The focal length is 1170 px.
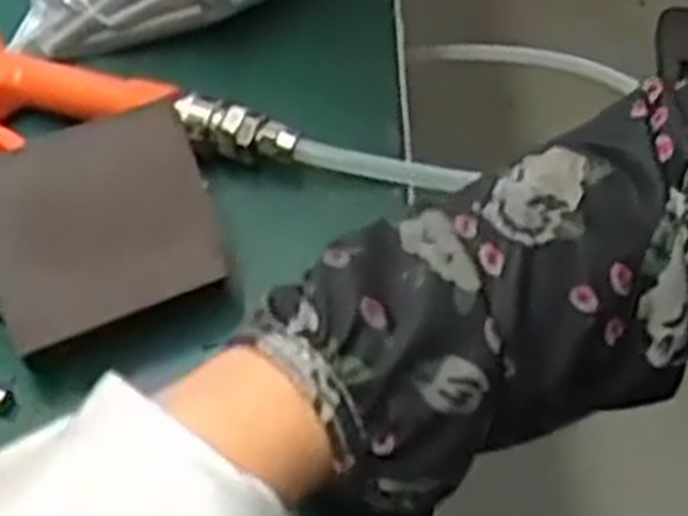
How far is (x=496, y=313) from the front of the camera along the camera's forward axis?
0.307 m

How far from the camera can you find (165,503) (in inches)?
10.48

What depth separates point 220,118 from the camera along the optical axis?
46.1 centimetres

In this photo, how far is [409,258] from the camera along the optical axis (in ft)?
1.021

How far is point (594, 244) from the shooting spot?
31.3 cm

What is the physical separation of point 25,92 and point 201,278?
0.137 m

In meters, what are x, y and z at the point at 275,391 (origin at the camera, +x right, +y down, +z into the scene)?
(-0.017, 0.033, 0.291)

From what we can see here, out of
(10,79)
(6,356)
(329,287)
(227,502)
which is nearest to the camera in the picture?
(227,502)

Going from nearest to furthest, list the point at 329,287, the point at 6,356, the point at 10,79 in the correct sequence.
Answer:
1. the point at 329,287
2. the point at 6,356
3. the point at 10,79

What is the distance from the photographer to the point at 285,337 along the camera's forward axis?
30.0 cm

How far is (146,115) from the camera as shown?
0.410m

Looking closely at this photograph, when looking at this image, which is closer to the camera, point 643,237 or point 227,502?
point 227,502

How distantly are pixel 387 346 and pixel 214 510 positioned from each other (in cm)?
5.9

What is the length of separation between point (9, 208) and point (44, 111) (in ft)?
0.374

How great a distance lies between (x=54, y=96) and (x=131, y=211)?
11.6 cm

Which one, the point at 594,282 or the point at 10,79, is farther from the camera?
the point at 10,79

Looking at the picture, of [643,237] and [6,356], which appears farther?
[6,356]

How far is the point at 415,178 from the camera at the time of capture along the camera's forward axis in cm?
45.7

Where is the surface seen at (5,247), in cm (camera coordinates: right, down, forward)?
(-11.1, -0.3, 38.8)

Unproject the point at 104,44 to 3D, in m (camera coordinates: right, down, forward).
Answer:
(-0.106, -0.095, 0.519)

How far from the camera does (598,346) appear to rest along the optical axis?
317 mm

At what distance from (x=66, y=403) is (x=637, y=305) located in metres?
0.205

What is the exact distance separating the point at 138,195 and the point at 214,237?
0.031 meters
